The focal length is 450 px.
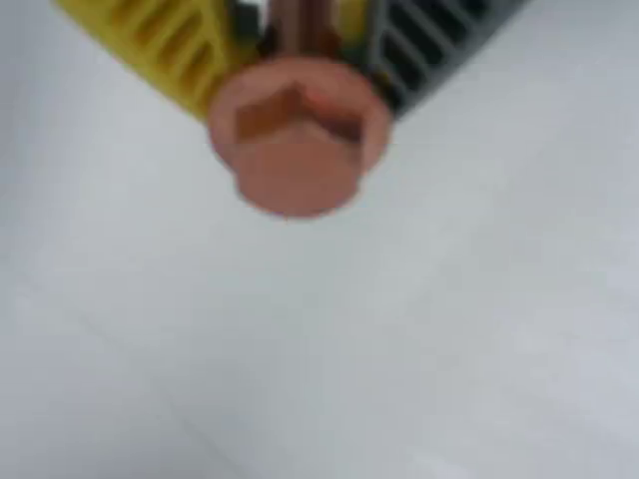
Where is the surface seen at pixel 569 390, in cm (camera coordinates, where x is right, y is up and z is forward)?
(16.9, -10.2, 30.5)

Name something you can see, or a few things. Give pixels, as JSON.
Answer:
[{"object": "copper bolt", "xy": [298, 140]}]

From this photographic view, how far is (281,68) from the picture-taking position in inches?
3.05

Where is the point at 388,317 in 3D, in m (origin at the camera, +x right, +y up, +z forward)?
(0.044, -0.050, 0.287)

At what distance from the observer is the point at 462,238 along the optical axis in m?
0.299

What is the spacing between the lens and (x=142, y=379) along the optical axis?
25.9 centimetres

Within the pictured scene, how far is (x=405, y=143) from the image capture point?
0.956 ft

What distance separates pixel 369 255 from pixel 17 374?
8.37 inches

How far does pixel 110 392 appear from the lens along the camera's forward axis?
0.255m

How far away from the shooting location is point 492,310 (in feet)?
0.986

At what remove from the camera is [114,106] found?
10.60 inches

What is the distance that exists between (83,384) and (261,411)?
10.1cm

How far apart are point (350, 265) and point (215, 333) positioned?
3.65 inches

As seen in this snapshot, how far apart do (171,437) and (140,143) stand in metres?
0.172

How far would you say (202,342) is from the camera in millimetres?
267
